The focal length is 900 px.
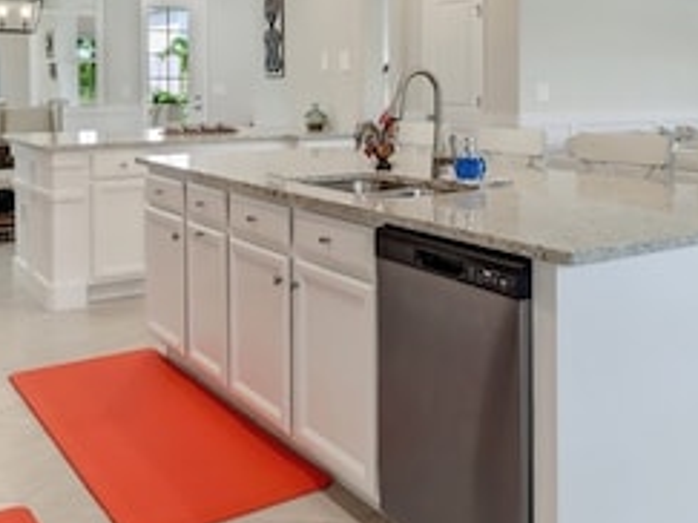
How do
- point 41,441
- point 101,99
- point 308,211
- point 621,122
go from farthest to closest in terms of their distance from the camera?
point 101,99 > point 621,122 > point 41,441 > point 308,211

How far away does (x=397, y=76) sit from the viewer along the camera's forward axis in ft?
24.4

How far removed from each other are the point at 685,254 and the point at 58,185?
381cm

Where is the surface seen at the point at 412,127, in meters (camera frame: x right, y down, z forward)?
(0.30, -0.62, 4.10)

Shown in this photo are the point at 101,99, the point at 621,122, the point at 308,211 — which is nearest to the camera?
the point at 308,211

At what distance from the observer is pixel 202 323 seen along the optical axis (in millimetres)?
3591

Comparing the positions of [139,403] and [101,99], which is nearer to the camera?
[139,403]

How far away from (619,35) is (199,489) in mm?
5124

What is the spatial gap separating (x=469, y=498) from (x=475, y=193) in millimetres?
939

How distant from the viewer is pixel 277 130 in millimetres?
6701

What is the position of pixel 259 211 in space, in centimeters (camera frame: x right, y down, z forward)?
(-27, -17, 299)

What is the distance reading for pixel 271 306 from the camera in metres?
2.99

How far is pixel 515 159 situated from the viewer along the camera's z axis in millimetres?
3683

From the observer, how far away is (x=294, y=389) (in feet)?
9.49

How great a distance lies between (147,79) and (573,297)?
1066cm

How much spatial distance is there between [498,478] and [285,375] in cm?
104

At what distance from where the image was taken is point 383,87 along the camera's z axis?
617 cm

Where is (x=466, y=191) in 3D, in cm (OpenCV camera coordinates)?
(37, -22, 280)

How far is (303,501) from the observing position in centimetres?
285

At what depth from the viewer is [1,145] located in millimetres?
7929

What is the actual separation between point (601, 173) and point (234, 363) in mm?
1512

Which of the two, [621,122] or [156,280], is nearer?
[156,280]

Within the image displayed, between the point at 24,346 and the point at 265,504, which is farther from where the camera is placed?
the point at 24,346
